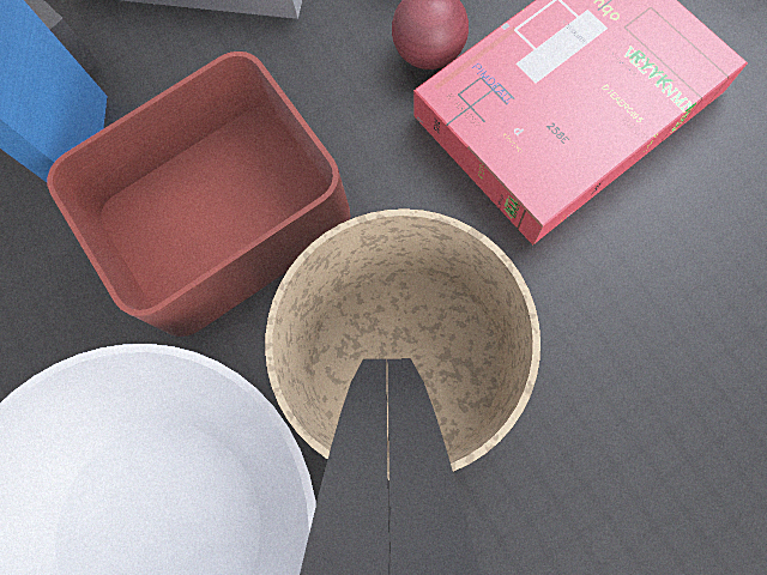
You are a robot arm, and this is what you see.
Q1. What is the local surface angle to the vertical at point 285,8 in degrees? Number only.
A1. 0

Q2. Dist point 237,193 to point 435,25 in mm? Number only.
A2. 130

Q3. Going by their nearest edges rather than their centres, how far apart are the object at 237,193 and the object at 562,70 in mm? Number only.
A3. 56

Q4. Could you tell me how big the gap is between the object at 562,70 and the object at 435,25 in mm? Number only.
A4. 6

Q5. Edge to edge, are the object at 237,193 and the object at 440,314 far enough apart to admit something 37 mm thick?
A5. nope

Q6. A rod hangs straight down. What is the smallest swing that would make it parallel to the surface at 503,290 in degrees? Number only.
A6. 3

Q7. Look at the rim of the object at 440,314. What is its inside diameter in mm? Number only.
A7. 97

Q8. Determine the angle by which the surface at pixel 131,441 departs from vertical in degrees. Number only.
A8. 90

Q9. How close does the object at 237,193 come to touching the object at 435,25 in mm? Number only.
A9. 66

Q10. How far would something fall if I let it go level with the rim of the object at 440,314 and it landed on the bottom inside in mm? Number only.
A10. 64

